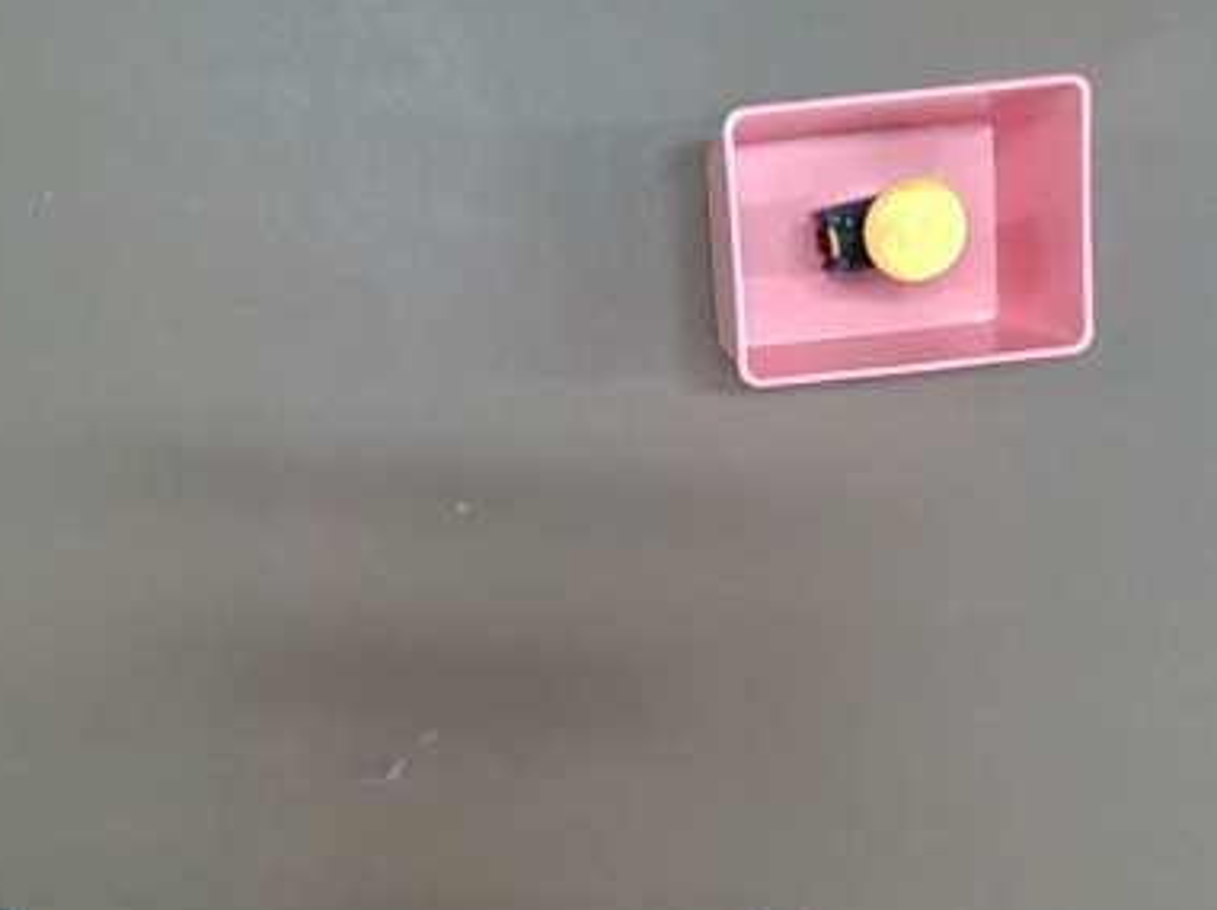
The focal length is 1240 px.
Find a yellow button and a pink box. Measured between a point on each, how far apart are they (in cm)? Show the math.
Yellow button: at (915, 228), depth ≈ 45.6 cm
Pink box: at (1007, 145), depth ≈ 53.5 cm
Offset in the image plane ≈ 8.8 cm
Depth offset = 53.5 − 45.6 = 7.9 cm
Total distance = √(offset in the image plane² + depth offset²) = √(8.8² + 7.9²) = 11.8 cm
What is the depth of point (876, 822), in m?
0.610
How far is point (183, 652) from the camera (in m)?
0.585
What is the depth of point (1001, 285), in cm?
55.6
